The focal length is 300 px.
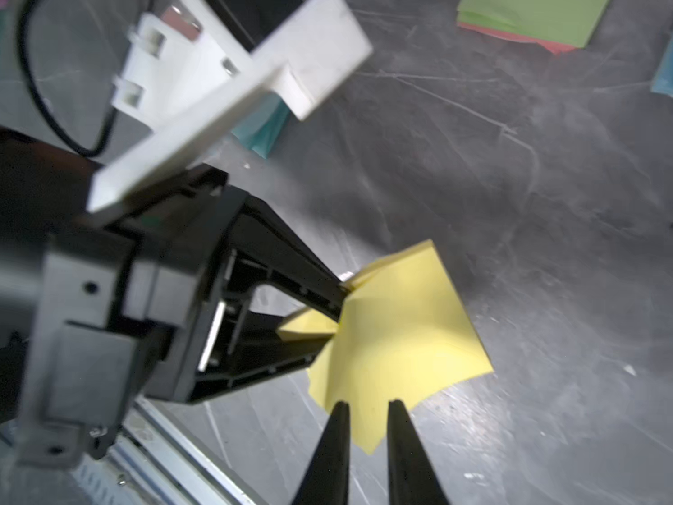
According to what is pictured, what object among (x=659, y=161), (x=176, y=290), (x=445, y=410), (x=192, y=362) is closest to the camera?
(x=176, y=290)

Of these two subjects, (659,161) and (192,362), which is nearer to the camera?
(192,362)

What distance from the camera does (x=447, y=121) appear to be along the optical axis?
7.55 inches

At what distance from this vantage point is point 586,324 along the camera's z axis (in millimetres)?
168

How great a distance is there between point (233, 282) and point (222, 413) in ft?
0.719

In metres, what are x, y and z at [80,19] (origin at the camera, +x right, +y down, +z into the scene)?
(-0.258, -0.220, 0.324)

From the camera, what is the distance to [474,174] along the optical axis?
187mm

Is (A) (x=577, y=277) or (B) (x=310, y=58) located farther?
(A) (x=577, y=277)

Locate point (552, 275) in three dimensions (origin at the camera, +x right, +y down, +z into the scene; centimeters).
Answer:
(13.0, 1.3, 17.3)

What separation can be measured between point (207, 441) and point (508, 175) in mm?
316

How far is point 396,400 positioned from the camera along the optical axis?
91 millimetres

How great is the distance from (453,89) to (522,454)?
0.723 feet

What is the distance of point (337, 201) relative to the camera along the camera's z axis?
8.83 inches

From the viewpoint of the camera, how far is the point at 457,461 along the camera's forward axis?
0.200m

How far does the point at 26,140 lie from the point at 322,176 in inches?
6.02

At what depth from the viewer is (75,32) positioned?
12.88 inches

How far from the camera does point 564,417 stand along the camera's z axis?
17.5 centimetres

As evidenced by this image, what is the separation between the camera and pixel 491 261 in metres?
0.186

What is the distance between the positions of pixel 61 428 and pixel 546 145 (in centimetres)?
23.4

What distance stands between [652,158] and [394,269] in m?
0.161

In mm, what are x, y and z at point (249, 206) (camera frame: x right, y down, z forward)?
(-34, -18, 124)

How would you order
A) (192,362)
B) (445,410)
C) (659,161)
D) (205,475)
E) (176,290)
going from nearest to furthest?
(176,290) < (192,362) < (659,161) < (445,410) < (205,475)

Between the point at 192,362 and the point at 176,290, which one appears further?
the point at 192,362
